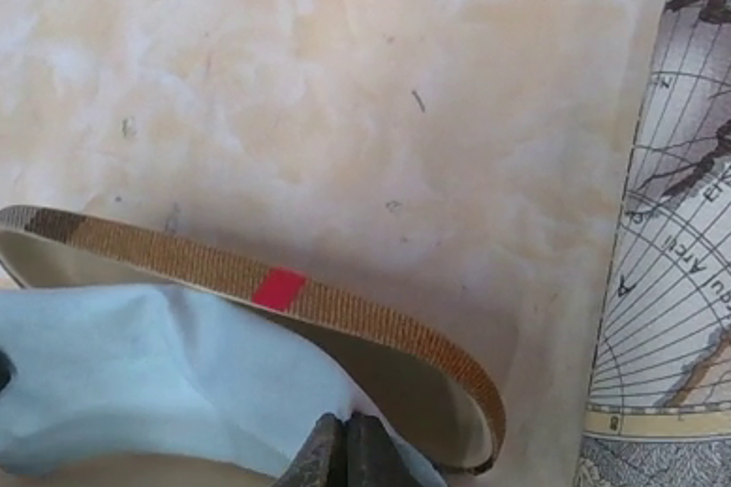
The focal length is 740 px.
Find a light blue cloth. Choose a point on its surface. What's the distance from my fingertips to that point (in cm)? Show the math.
Where the fingertips would meet: pixel (353, 429), depth ~ 14.9 cm
Light blue cloth: pixel (123, 369), depth ~ 18.2 cm
Ahead = object depth - fingertip depth = 18.2 - 14.9 = 3.3 cm
Right of the fingertips ~ -5.8 cm
Down from the fingertips ~ -1.0 cm
Straight-line distance = sqrt(ahead**2 + right**2 + down**2) = sqrt(3.3**2 + (-5.8)**2 + (-1.0)**2) = 6.7 cm
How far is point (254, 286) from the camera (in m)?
0.169
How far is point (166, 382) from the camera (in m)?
0.177
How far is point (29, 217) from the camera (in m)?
0.198
